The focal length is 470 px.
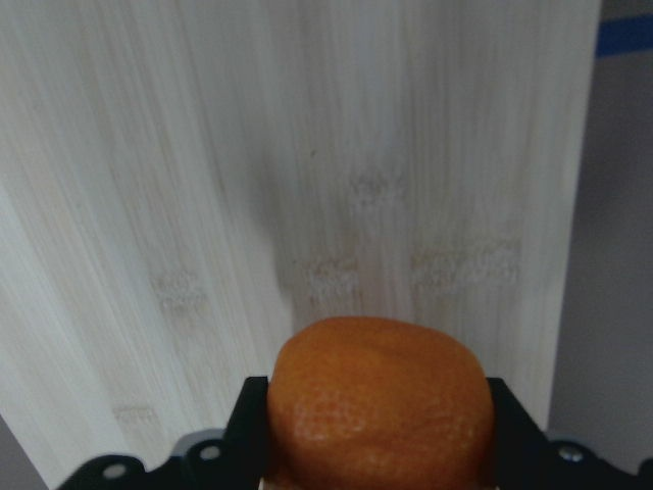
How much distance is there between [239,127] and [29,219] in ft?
0.333

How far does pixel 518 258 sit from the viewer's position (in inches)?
8.31

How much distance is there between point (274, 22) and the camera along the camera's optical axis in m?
0.168

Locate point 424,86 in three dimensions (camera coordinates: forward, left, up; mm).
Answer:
(179, -36, 60)

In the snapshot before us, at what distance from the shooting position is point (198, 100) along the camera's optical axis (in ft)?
0.591

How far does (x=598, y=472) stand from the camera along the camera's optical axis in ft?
0.325

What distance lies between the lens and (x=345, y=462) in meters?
0.112

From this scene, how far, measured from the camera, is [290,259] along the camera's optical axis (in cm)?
21.2

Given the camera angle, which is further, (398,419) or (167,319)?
(167,319)

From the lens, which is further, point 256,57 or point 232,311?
point 232,311

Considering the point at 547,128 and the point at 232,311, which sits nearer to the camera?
the point at 547,128

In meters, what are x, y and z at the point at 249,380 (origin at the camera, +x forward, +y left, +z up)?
(0.148, 0.026, -0.043)

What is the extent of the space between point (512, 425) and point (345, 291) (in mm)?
111

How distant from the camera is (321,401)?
0.398 ft

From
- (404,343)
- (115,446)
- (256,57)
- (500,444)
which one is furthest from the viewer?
(115,446)

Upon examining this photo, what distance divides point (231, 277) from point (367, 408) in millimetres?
116

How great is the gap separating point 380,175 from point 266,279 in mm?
70

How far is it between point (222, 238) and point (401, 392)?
0.380 ft

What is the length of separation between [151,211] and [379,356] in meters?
0.121

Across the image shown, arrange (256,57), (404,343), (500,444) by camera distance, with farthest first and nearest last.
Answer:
(256,57) > (404,343) > (500,444)

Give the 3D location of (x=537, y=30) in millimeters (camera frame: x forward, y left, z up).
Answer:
(169, -74, 77)

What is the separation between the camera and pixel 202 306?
0.731 feet

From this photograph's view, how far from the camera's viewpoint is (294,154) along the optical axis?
190 mm
